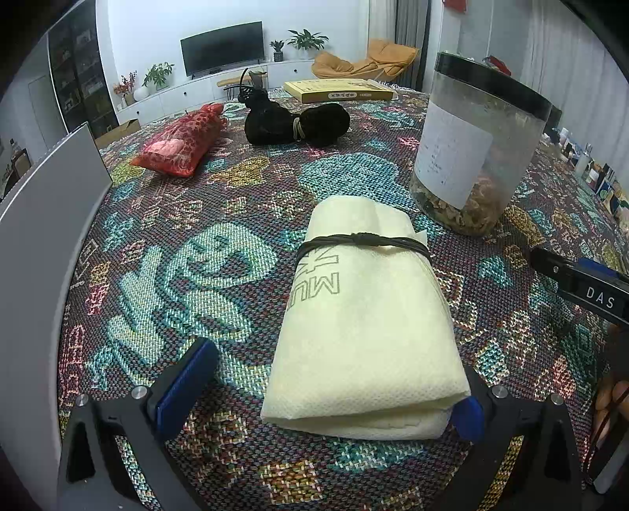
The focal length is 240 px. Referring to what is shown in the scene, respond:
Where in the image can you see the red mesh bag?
(181, 145)

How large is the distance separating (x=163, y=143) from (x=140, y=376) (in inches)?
7.97

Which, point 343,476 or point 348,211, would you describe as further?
point 348,211

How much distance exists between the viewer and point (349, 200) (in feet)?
0.396

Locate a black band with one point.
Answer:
(362, 239)

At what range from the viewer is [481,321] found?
0.362 ft

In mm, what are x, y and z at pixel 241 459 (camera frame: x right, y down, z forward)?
(-31, 79, 74)

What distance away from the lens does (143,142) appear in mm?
284

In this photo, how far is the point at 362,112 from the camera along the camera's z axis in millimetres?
297

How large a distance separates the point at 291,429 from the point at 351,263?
0.223ft

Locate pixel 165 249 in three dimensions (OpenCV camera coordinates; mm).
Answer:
(-104, -15, 141)

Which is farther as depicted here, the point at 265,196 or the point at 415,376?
the point at 265,196

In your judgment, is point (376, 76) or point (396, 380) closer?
point (396, 380)

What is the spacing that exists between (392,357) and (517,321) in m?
0.106

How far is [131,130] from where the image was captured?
1.577 meters

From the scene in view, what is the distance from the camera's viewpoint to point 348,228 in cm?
10.6

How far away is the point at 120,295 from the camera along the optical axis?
11.9cm

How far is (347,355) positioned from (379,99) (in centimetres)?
45.5

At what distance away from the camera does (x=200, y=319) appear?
4.44 inches
